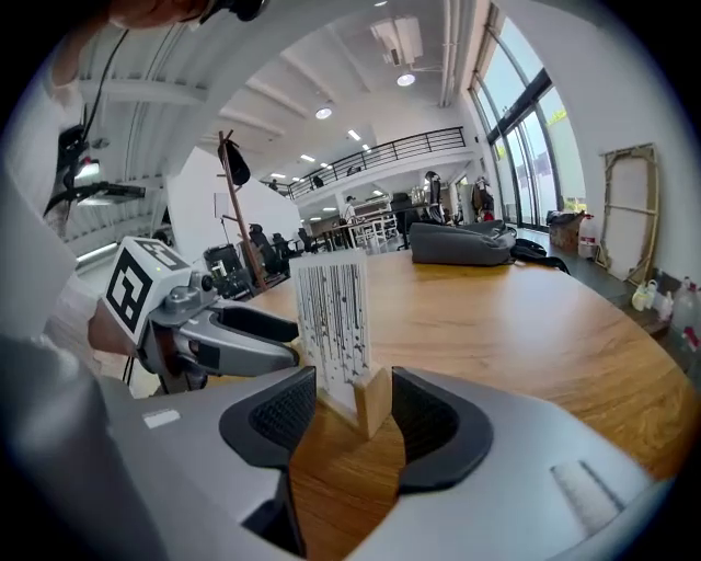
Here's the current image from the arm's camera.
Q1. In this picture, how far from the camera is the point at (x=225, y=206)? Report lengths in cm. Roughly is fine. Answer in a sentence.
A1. The distance from the camera to the point at (x=225, y=206) is 207 centimeters.

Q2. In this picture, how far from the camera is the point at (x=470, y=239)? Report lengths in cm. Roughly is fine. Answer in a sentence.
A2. The distance from the camera to the point at (x=470, y=239) is 37 centimeters.

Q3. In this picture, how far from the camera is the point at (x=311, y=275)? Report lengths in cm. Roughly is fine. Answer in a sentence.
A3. The distance from the camera to the point at (x=311, y=275) is 12 centimeters.

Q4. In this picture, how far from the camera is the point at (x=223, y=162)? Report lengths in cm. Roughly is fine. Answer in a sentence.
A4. The distance from the camera to the point at (x=223, y=162) is 66 centimeters.

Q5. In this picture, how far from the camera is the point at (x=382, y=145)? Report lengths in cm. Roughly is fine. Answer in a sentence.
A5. The distance from the camera to the point at (x=382, y=145) is 446 centimeters.

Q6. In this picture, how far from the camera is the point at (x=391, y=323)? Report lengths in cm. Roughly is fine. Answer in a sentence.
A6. The distance from the camera to the point at (x=391, y=323) is 25 centimeters.

